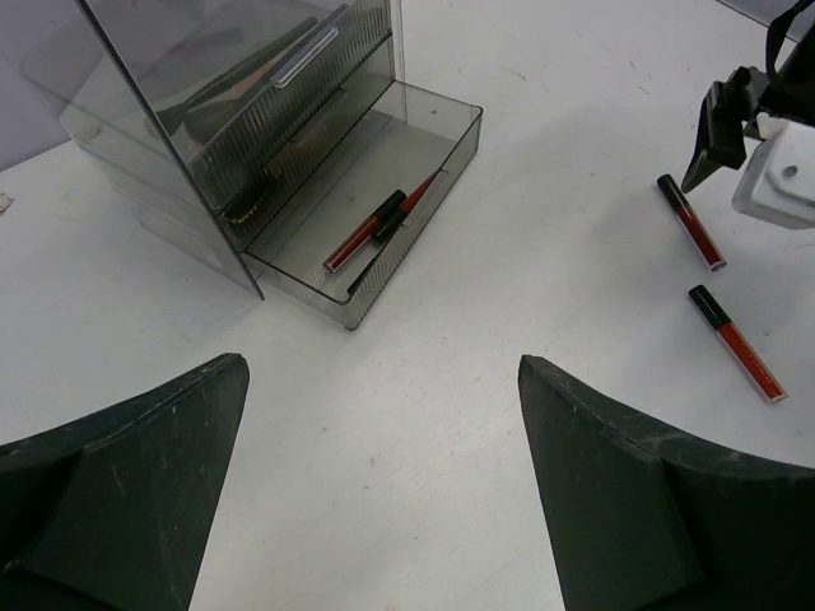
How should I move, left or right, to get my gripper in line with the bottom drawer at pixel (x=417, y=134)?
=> Hmm, right.
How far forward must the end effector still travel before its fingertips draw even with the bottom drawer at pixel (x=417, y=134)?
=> 15.7 inches more.
